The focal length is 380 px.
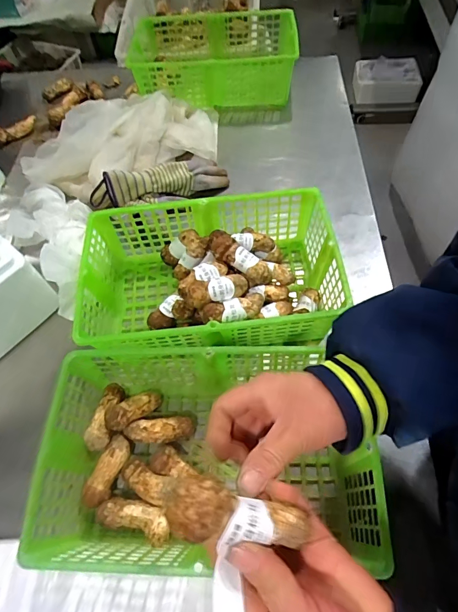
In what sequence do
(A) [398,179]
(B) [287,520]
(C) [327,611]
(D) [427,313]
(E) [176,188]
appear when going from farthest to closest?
1. (A) [398,179]
2. (E) [176,188]
3. (D) [427,313]
4. (B) [287,520]
5. (C) [327,611]

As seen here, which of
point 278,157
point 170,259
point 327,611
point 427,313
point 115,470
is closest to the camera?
point 327,611

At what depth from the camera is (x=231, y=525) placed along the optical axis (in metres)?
0.21

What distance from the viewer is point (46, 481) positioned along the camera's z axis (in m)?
0.40

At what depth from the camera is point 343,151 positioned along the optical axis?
2.340ft

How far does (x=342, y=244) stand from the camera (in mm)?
632

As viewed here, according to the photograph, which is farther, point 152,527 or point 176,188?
point 176,188

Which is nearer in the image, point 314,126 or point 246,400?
point 246,400

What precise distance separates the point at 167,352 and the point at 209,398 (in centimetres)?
10.3

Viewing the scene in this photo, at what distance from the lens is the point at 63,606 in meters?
0.41

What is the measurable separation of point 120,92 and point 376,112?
1250 millimetres

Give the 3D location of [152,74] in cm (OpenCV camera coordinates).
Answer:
(-14.8, -44.7, 72.9)

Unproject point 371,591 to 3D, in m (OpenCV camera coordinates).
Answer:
(0.083, 0.166, 0.220)

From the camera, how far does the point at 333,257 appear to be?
49.9 centimetres

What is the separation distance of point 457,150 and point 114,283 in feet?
3.60

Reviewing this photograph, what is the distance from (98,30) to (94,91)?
4.531 ft

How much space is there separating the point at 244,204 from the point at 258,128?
0.987 ft

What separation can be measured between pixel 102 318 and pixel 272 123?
1.772ft

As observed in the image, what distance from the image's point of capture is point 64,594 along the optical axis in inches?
16.22

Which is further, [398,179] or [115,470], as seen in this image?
[398,179]

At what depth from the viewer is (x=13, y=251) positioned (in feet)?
1.67

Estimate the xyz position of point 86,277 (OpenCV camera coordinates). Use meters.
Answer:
(-0.193, -0.039, 0.510)

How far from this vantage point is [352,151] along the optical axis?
0.72 m
